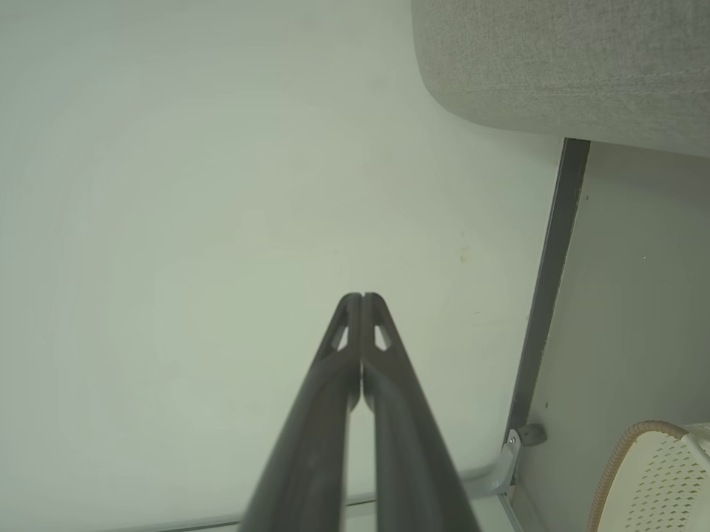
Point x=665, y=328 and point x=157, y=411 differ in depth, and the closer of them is point x=665, y=328.
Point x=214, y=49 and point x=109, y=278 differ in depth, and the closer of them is point x=214, y=49.
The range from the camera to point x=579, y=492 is 0.645 metres.
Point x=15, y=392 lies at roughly 0.647 metres from the camera.
